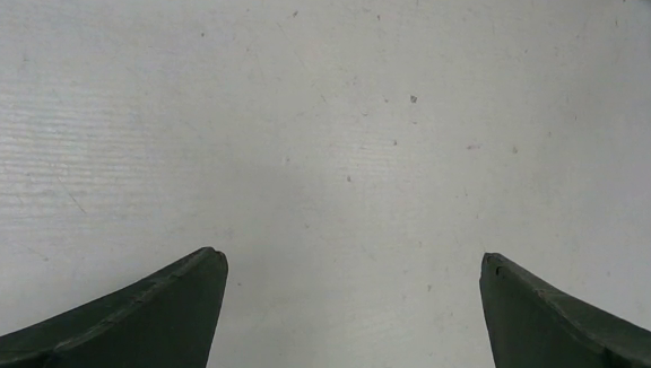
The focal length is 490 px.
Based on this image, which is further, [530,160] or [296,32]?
[530,160]

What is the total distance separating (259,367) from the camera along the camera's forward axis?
0.235 metres

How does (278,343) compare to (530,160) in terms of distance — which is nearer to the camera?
(278,343)

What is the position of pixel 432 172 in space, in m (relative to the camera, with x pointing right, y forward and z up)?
(0.066, 0.298, 0.007)

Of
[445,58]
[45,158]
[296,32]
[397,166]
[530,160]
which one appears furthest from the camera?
[530,160]

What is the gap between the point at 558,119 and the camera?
1.197 feet

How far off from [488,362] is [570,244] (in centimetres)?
12.0

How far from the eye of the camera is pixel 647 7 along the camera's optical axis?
17.61 inches

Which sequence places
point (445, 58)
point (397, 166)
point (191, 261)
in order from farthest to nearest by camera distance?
point (445, 58) → point (397, 166) → point (191, 261)

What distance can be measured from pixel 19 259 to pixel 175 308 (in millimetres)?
115

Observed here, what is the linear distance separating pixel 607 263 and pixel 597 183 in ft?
0.219

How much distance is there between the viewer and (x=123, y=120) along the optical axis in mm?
218

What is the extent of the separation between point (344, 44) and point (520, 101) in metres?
0.148

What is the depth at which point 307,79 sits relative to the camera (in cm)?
26.3

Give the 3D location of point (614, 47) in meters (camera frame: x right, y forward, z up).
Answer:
(0.254, 0.413, 0.120)

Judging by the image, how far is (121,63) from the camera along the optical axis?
220mm

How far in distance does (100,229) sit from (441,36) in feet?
0.745

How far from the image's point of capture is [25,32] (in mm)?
204

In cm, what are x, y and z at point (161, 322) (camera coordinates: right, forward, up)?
(-3.5, 10.7, -3.0)

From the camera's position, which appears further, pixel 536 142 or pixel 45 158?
pixel 536 142

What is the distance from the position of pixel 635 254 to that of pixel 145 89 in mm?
406

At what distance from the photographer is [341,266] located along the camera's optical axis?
0.262m

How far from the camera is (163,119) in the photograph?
0.741 ft
